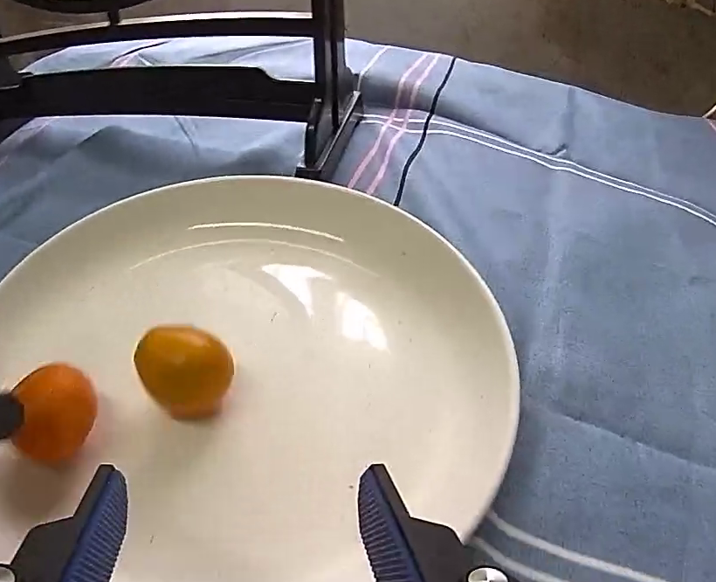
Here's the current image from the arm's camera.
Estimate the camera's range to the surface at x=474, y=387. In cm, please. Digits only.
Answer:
22.8
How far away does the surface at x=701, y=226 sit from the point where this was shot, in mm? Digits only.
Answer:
360
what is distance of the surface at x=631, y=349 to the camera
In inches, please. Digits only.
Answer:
10.7
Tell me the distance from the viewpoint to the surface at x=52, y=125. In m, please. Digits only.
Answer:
0.441
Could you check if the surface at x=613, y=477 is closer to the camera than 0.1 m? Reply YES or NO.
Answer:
NO
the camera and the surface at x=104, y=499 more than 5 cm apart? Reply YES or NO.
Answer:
YES
